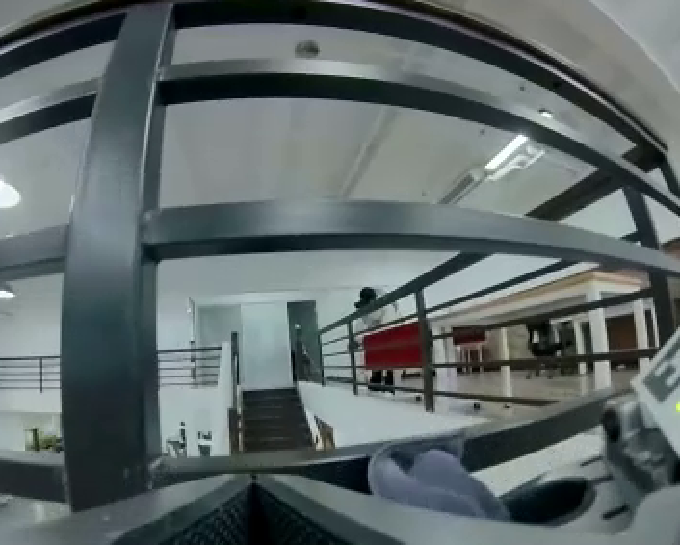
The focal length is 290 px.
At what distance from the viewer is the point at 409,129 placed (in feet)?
13.729

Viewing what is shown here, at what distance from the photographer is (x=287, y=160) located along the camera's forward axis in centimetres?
462.9

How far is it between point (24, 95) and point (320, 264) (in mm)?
6139

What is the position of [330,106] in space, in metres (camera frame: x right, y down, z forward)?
(-0.037, -2.165, 3.744)

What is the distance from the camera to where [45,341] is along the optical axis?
4.394 m

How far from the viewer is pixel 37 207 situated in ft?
10.827

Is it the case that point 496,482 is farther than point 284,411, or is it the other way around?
point 284,411

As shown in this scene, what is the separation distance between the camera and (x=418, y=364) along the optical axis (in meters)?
2.259

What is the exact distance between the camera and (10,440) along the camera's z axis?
3459 millimetres

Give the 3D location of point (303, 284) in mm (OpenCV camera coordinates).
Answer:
(-819, 254, 6690)

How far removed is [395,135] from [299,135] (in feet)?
4.466

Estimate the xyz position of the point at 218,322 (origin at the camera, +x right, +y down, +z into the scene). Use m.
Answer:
(-3.306, 1.337, 7.461)

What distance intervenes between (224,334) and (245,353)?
2.650ft

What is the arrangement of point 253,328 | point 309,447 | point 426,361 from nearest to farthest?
point 426,361 → point 309,447 → point 253,328

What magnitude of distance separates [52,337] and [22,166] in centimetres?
431.9

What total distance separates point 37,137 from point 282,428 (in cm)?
591.5

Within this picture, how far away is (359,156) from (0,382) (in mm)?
9275

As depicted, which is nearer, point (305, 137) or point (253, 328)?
point (305, 137)

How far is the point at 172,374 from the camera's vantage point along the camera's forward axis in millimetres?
5382

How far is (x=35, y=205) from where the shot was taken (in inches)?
128.04

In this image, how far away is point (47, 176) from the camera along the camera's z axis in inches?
115.89

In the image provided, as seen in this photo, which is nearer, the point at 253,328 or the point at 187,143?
the point at 187,143

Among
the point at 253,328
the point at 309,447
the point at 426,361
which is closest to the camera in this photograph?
the point at 426,361
